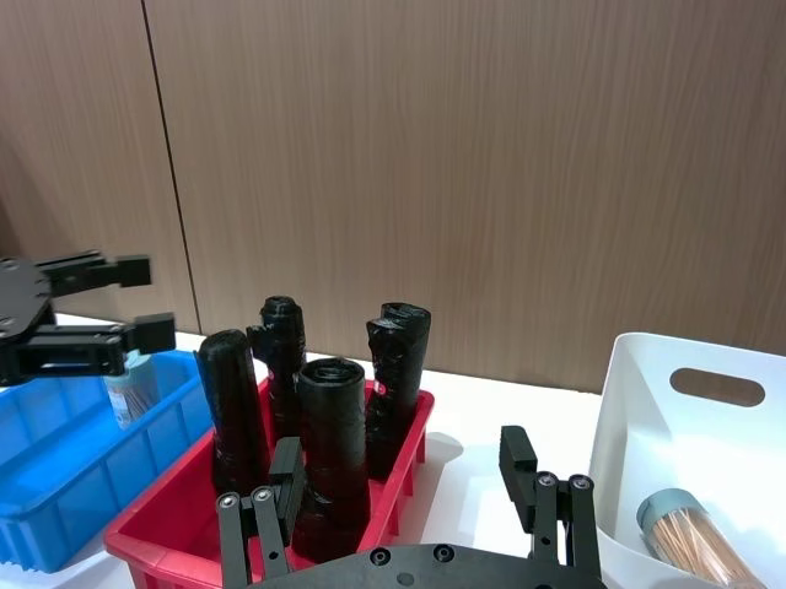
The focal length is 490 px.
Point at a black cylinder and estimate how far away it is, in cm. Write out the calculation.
Position in the image: (241, 457)
Edge pixels: (211, 416), (260, 409)
Apparent size = sqrt((260 - 211)**2 + (416 - 409)**2) = 49 px
Actual size ~ 3.8 cm
Depth = focal length * actual size / apparent size = 490 * 3.8 / 49 = 38.0 cm
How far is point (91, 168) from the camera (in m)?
0.719
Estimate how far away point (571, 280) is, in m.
0.563
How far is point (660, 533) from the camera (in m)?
0.367
